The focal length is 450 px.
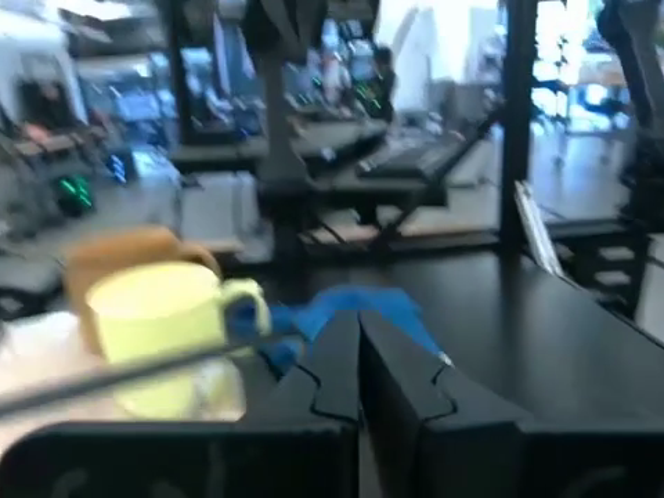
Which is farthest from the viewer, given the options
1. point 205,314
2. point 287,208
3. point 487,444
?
point 287,208

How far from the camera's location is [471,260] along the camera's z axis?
0.69m

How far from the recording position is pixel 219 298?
13.08 inches

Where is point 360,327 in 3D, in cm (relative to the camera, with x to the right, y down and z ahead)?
(0.6, 1.6, 9.3)

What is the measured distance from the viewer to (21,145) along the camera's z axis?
4.02m

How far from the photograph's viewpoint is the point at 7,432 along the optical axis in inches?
12.59

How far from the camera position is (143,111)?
451.6cm

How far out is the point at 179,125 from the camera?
45.06 inches

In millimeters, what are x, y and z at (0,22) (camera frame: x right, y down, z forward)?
(-2979, -2032, 3891)

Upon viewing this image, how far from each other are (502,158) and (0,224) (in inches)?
164.93

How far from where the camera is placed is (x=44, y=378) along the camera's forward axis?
15.18 inches

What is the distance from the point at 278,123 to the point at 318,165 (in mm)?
403

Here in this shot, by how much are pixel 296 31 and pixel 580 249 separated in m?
0.61

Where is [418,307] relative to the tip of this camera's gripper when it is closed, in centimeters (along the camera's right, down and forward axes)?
(9.5, 4.9, 42.1)

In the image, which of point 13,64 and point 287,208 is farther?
point 13,64

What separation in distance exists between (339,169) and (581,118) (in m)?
3.71

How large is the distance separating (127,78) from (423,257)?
4.62 m

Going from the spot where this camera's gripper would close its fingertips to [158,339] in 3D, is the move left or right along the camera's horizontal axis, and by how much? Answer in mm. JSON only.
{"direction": "left", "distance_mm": 128}

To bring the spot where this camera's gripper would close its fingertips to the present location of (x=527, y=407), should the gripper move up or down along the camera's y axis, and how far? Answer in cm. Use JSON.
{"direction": "down", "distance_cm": 11.1}

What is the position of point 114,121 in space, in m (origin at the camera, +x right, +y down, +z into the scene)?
(-2.220, -1.300, 4.462)

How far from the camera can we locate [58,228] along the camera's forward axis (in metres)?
3.74

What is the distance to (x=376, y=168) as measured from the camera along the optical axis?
1.02 m

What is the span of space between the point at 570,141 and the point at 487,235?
393.7 cm

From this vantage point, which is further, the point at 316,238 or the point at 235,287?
the point at 316,238

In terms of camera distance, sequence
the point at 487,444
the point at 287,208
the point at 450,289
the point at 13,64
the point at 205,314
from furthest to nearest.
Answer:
the point at 13,64
the point at 287,208
the point at 450,289
the point at 205,314
the point at 487,444

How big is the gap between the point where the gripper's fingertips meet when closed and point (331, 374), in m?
0.04

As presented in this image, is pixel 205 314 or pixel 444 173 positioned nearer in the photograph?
pixel 205 314
